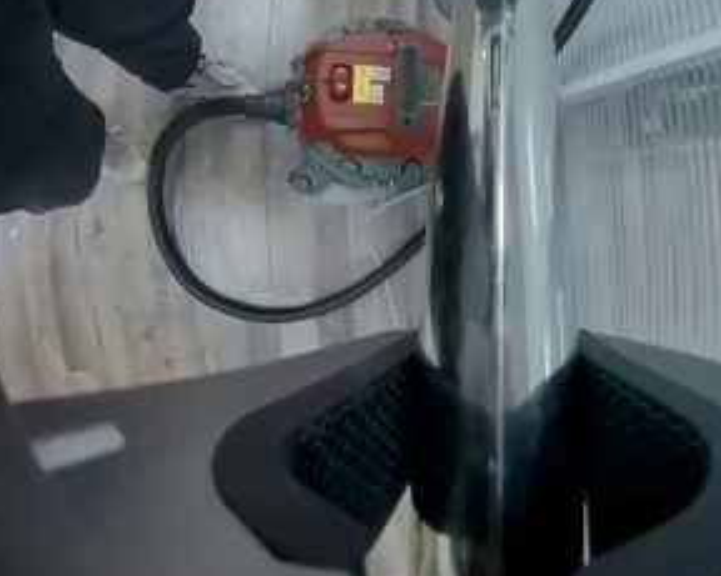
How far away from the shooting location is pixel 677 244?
48.4 centimetres

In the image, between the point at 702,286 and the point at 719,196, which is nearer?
the point at 719,196

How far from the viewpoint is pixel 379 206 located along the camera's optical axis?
980 mm

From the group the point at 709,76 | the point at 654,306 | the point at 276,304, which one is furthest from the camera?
the point at 276,304

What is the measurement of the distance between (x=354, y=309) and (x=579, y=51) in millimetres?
833

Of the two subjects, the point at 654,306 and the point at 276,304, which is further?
the point at 276,304

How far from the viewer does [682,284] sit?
49.3 centimetres

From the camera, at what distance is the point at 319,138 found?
0.61 metres

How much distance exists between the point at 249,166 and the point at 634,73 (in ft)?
2.89

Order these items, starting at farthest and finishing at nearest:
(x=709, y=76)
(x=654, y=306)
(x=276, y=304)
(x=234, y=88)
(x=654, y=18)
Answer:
(x=276, y=304)
(x=234, y=88)
(x=654, y=306)
(x=654, y=18)
(x=709, y=76)

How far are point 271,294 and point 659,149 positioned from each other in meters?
0.92

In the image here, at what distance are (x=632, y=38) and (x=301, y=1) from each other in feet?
2.69

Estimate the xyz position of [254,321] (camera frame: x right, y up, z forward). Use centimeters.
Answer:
(-26.1, -8.7, 102.0)

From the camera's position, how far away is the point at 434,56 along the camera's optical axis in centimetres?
54.3

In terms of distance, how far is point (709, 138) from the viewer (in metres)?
0.36

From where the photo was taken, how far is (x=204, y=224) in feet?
3.14

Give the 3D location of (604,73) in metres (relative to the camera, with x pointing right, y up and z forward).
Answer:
(0.449, 0.393, 0.534)

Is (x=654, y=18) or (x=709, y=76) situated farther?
(x=654, y=18)

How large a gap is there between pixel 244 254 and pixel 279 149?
266 millimetres

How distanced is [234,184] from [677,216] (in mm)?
953

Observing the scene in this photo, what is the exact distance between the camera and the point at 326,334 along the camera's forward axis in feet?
3.42

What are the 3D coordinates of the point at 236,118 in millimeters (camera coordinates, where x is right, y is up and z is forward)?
(-321, 383, 900)

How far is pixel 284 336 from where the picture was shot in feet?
3.40
